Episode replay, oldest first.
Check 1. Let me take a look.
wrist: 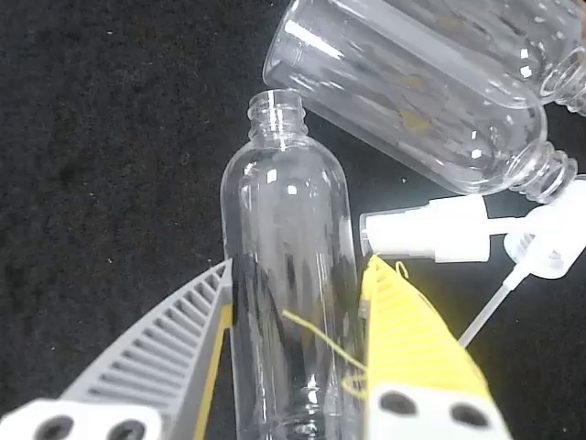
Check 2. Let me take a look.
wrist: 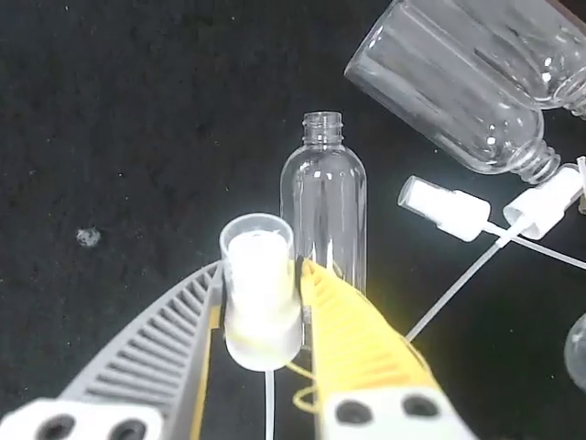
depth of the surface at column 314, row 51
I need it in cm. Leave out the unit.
22.4
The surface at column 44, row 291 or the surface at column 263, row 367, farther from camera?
surface at column 44, row 291
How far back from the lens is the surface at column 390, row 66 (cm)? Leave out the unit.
20.3
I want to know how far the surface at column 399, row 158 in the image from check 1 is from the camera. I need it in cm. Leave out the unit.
15.5
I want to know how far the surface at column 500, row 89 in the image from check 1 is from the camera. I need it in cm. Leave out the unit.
14.2
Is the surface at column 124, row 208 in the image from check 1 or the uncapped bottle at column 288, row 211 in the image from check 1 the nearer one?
uncapped bottle at column 288, row 211 in the image from check 1
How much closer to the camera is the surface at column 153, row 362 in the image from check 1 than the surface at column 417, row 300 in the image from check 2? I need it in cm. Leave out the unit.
14.8
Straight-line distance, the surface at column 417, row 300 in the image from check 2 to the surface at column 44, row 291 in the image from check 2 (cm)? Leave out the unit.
21.0
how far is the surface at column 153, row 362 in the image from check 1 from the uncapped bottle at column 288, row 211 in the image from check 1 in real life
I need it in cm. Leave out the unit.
5.6
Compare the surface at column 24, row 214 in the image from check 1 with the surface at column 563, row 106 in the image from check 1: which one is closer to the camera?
surface at column 24, row 214 in the image from check 1
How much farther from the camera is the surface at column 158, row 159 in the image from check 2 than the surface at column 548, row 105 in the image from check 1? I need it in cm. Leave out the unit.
4.4
